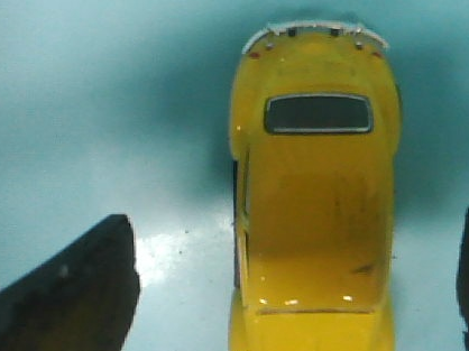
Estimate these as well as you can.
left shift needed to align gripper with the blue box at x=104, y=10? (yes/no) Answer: yes
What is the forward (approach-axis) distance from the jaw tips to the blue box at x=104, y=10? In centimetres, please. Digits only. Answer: 5.9
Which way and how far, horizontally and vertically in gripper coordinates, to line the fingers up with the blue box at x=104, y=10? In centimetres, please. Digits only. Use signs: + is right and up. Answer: (-5.2, 4.6)
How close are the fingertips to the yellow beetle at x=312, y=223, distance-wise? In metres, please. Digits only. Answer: 0.012
